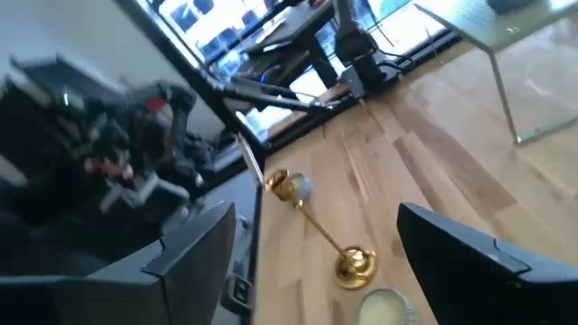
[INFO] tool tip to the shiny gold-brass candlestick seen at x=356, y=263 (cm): 34
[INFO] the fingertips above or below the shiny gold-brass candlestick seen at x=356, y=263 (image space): above
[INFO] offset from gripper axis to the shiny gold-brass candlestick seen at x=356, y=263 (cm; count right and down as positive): [8, 22]
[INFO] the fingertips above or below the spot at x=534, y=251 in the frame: above
